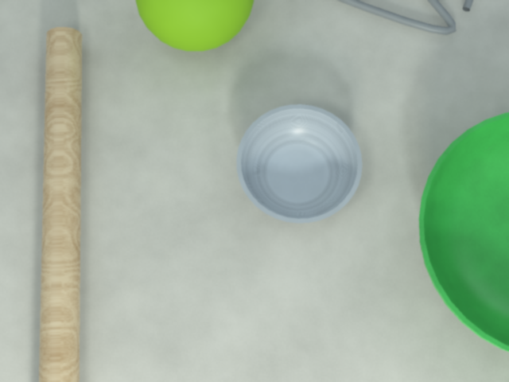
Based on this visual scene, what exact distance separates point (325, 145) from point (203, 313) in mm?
141

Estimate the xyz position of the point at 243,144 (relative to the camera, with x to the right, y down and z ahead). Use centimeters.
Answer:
(-0.7, -3.1, 57.8)

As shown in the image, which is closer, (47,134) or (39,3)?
(47,134)

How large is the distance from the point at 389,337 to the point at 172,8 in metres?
0.254

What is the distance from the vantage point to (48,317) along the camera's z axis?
0.544m

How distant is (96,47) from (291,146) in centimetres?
15.8

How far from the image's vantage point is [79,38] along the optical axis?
0.609m

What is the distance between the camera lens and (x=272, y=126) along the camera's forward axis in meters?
0.592

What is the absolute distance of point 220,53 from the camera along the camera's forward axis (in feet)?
2.054

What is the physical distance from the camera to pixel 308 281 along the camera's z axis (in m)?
0.577

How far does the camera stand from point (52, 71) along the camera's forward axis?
595 millimetres

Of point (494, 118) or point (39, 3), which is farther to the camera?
point (39, 3)

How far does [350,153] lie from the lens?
1.915 ft

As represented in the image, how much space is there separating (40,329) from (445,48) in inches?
13.35

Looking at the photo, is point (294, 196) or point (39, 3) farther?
point (39, 3)

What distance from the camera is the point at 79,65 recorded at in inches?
23.79

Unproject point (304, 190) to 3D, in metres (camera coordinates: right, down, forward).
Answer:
(0.033, 0.000, 0.591)

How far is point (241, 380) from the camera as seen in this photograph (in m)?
0.557

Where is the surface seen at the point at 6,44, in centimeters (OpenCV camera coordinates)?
(-17.7, -10.5, 62.7)

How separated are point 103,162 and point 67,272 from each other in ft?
0.284

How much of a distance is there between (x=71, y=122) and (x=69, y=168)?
0.105ft
